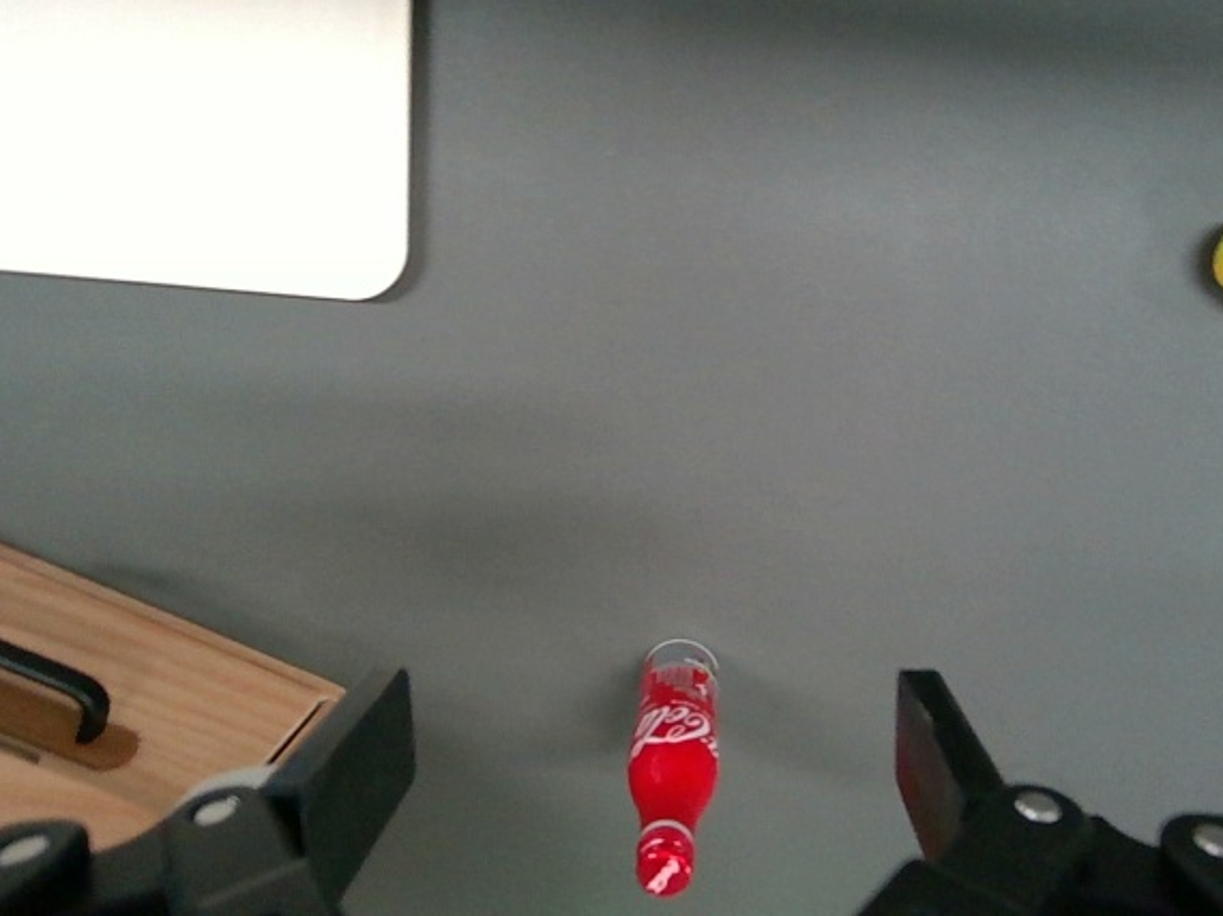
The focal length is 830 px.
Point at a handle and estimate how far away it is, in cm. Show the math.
Pixel: (69, 681)
Edges: (22, 648), (104, 728)
Size in pixels = √((104 − 22)² + (728 − 648)²) = 115 px
Actual size ≈ 6.1 cm
Depth = focal length × actual size ÷ size in pixels = 830 × 6.1 ÷ 115 = 44.0 cm
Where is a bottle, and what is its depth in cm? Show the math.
Pixel: (674, 754)
Edges: (629, 767), (717, 767)
Size in pixels = 717 − 629 = 88 px
Actual size ≈ 4.9 cm
Depth = focal length × actual size ÷ size in pixels = 830 × 4.9 ÷ 88 = 46.2 cm
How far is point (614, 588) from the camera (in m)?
0.570
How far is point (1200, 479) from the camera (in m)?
0.547
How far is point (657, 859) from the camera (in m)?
0.398
